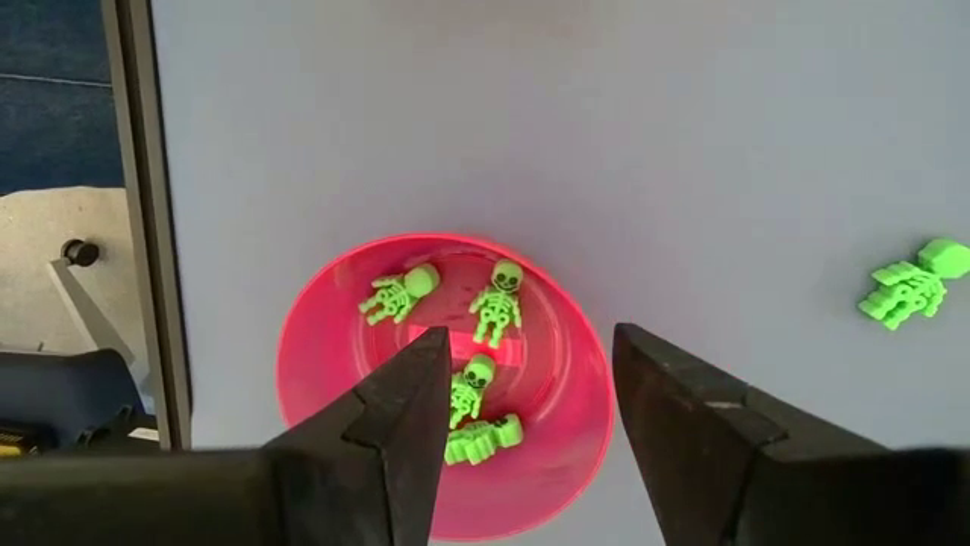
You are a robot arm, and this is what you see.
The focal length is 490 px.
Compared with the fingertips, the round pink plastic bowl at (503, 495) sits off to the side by 2 mm to the left.
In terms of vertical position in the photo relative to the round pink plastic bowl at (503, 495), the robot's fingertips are further up.
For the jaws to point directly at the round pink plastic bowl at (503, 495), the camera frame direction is down.
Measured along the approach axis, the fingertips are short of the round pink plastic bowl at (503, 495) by 53 mm.
